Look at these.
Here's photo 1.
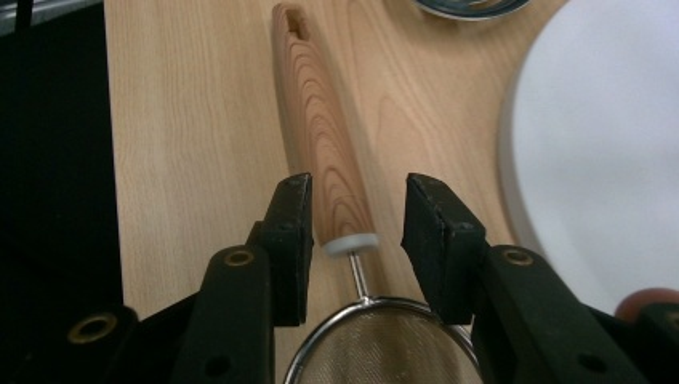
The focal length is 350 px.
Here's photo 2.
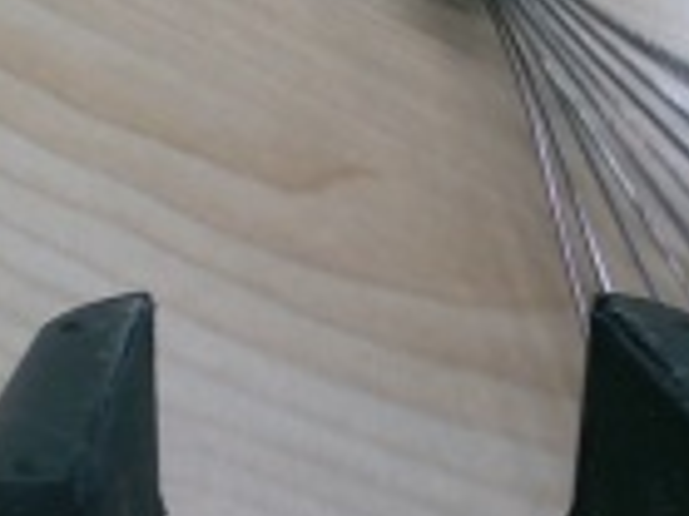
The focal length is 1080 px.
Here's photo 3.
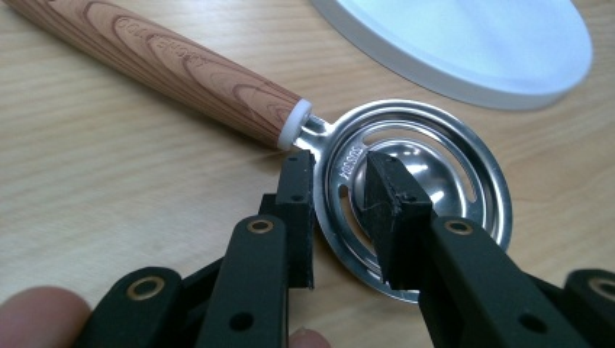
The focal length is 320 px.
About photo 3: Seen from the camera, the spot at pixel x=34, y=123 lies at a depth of 4 in.
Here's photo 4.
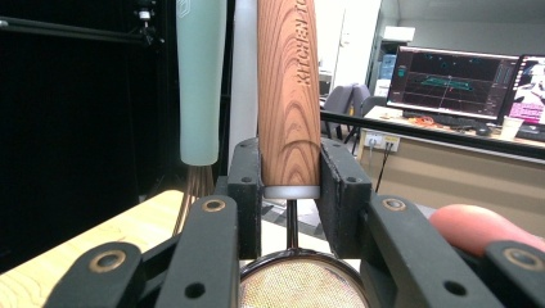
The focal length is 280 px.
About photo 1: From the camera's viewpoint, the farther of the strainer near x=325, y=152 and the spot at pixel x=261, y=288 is the strainer near x=325, y=152.
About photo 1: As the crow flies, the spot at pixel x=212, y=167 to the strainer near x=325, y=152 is 2 in.
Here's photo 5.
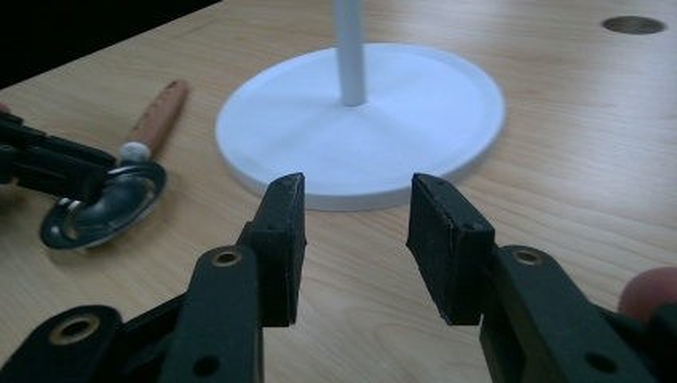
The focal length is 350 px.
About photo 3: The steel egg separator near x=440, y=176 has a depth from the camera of 5 in.
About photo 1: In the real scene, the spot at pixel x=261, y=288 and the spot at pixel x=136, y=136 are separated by 5 in, point to point.
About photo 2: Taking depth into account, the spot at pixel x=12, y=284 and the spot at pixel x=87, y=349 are 4 in apart.
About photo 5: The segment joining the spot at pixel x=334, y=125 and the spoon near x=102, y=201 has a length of 6 in.
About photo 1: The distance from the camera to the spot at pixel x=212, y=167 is 6 in.
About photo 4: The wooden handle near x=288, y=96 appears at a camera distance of 4 in.
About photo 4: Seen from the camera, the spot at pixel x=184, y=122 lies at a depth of 6 in.
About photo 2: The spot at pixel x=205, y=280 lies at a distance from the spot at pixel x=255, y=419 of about 1 in.
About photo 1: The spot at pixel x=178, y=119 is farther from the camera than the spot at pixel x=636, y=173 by 1 in.
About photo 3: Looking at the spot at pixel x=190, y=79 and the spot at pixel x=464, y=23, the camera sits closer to the spot at pixel x=190, y=79.
